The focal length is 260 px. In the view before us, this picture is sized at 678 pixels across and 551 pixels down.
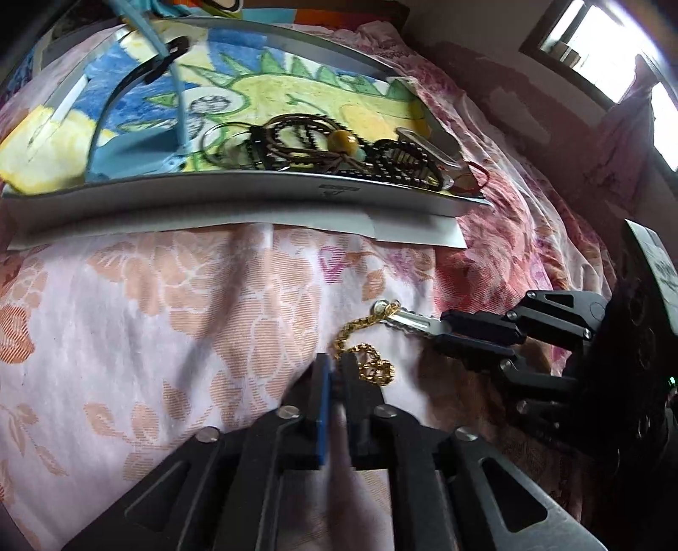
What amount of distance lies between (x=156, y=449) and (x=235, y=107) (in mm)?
203

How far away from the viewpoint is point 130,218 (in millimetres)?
89

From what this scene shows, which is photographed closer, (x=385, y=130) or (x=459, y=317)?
(x=459, y=317)

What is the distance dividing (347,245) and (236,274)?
0.069 m

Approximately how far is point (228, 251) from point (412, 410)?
12.3 centimetres

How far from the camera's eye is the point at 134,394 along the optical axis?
0.068 meters

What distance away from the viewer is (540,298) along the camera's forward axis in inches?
5.65

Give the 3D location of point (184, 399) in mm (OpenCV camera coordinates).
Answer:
(-52, 36, 74)

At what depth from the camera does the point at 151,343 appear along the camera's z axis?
7.9 centimetres

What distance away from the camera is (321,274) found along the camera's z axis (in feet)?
0.432

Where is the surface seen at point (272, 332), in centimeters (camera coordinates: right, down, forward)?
(-2.4, 1.4, 9.6)

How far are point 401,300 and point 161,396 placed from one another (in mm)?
138

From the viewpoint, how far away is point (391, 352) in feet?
0.461

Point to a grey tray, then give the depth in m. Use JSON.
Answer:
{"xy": [212, 199], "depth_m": 0.105}

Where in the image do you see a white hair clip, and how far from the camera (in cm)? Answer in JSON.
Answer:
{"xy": [407, 320], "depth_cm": 14.9}

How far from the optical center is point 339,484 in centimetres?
8.5

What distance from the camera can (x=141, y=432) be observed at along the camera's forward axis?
0.062 meters

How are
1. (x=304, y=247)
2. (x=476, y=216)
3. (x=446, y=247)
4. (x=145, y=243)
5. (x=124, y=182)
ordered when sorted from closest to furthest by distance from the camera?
1. (x=124, y=182)
2. (x=145, y=243)
3. (x=304, y=247)
4. (x=446, y=247)
5. (x=476, y=216)

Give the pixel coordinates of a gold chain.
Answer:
[373, 369]

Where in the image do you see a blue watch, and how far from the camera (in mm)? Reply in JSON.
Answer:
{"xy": [140, 148], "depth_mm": 84}
